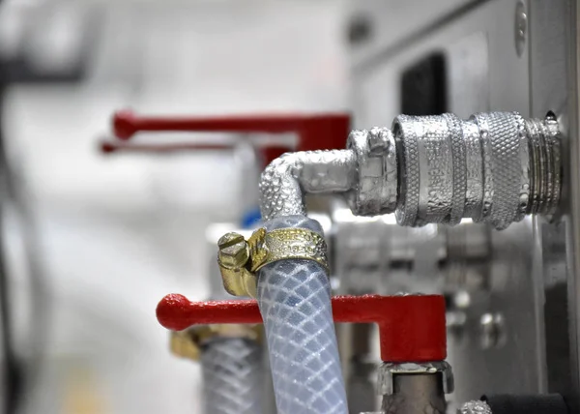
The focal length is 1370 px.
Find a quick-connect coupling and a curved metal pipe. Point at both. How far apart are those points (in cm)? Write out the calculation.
Quick-connect coupling: pixel (431, 170), depth ≈ 40.0 cm
Curved metal pipe: pixel (304, 180), depth ≈ 40.8 cm
Gap in the image plane ≈ 3.7 cm
Depth gap = 40.8 - 40.0 = 0.8 cm
Distance = √(gap in the image plane² + depth gap²) = √(3.7² + 0.8²) = 3.8 cm
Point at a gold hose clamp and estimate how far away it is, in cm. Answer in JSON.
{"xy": [265, 253], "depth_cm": 37.8}
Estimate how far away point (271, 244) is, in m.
0.379
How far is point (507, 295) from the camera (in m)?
0.449
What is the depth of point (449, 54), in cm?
51.7
